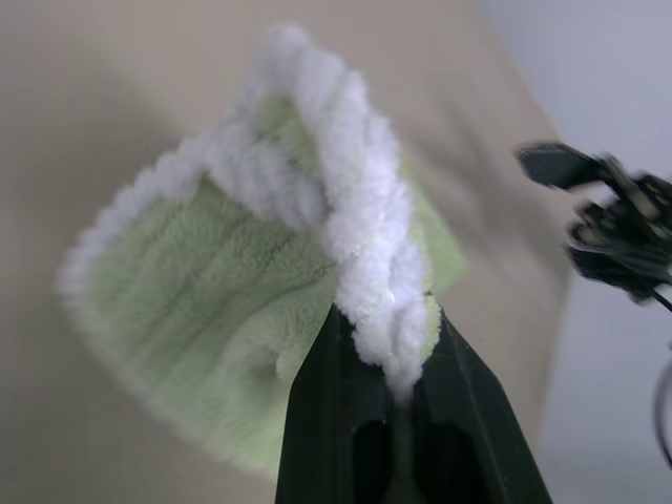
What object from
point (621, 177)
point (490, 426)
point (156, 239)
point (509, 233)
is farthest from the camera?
point (509, 233)

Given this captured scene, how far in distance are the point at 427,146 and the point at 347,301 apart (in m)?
0.29

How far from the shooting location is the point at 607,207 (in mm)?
268

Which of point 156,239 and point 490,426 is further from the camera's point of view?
point 156,239

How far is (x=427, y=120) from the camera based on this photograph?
0.35m

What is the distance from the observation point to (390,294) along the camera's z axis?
67 mm

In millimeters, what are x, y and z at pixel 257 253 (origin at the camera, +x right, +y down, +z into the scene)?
(-20, 0, 105)

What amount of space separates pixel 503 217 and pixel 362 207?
34.1cm

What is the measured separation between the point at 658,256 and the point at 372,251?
25.3cm

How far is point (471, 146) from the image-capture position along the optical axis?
0.38 metres

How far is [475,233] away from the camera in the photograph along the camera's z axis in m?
0.33

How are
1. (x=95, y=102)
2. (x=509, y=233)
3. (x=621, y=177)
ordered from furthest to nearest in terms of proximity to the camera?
(x=509, y=233) → (x=621, y=177) → (x=95, y=102)

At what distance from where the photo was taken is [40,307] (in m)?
0.12

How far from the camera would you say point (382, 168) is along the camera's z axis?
0.07 m

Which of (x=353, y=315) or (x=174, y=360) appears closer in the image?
(x=353, y=315)

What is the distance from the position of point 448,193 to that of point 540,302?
0.14 meters

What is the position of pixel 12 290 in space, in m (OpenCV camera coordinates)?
(-0.099, 0.011, 0.125)

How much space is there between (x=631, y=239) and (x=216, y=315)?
25.3 cm

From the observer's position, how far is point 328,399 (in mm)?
60

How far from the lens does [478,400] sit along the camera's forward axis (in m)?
0.06

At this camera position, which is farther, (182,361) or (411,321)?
(182,361)

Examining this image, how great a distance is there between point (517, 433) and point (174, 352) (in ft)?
0.29

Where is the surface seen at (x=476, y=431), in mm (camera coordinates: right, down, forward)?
(20, 25, 59)
